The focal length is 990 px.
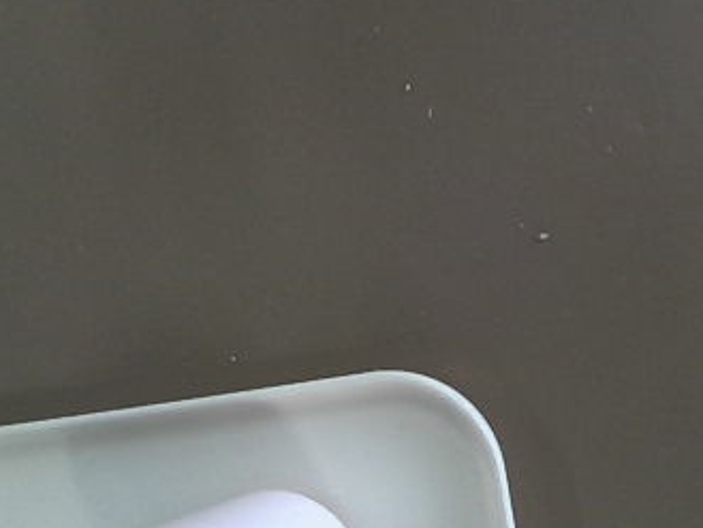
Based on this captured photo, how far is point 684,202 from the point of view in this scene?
10.80 inches

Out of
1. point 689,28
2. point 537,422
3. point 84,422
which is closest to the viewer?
point 689,28

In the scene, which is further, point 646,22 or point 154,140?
point 154,140

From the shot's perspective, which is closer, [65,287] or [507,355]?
[507,355]

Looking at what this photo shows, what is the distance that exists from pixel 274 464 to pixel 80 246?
0.322 ft

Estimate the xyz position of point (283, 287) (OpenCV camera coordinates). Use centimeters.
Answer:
(-2.1, 0.7, 32.0)

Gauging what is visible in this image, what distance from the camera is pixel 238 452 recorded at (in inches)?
12.90

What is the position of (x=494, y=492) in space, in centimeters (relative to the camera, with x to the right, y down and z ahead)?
(4.4, 7.0, 29.9)

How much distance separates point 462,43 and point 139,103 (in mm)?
109

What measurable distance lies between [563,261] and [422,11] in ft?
0.284

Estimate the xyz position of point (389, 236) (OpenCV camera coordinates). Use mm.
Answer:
(12, -9, 306)

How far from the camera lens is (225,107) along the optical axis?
32.2 centimetres

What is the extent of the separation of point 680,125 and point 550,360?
7.9 cm

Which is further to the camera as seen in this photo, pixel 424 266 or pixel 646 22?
pixel 424 266

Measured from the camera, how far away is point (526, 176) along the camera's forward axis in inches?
11.40

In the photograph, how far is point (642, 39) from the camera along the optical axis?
275 mm

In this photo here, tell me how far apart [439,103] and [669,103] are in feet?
0.225

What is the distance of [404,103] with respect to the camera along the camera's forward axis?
0.988ft

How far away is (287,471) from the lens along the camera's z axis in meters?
0.322

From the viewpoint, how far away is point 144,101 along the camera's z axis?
1.088 feet

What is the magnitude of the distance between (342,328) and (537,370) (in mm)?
63

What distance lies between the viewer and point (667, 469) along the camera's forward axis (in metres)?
0.281

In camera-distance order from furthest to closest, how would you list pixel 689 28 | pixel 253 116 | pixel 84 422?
pixel 84 422
pixel 253 116
pixel 689 28
